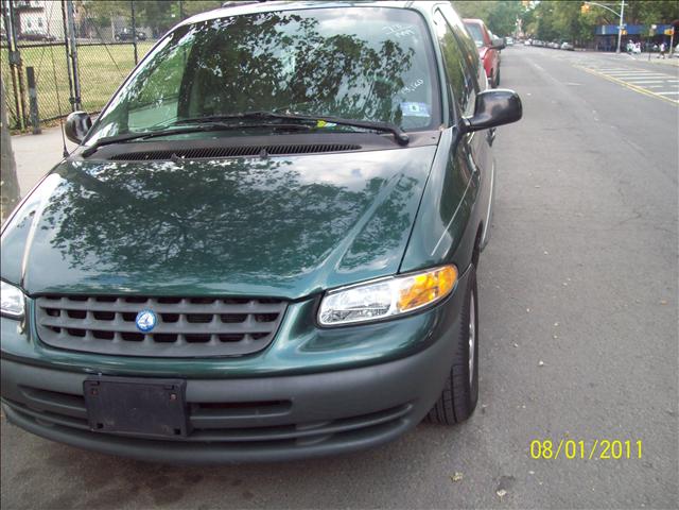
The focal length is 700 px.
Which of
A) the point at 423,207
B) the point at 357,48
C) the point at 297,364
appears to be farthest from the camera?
the point at 357,48

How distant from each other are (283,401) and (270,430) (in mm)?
148

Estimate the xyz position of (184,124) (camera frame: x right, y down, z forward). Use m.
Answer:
(-0.82, -0.68, 3.69)

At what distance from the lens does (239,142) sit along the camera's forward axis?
3.39 m

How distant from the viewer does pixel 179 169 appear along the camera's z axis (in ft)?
10.6

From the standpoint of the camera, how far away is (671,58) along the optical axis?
165 ft

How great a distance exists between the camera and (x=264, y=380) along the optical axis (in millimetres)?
2357

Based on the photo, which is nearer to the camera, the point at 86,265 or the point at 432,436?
the point at 86,265

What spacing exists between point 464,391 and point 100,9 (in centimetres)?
1294

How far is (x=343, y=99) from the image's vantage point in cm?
359

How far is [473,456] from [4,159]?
412cm

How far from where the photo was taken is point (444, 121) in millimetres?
3482

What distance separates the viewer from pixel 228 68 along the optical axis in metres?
3.99

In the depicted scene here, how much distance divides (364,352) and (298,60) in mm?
2006

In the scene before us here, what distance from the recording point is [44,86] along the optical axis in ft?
53.7

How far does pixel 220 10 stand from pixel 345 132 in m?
1.74

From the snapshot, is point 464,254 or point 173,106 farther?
point 173,106

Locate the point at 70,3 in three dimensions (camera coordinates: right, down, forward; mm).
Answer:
(-2966, -2768, 7754)

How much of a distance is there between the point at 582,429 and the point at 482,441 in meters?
0.48

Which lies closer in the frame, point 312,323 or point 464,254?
point 312,323

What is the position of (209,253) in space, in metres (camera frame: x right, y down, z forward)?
(-0.48, -0.01, 2.61)

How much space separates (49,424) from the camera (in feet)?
8.82

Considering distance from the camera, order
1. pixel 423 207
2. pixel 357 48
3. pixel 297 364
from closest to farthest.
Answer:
1. pixel 297 364
2. pixel 423 207
3. pixel 357 48
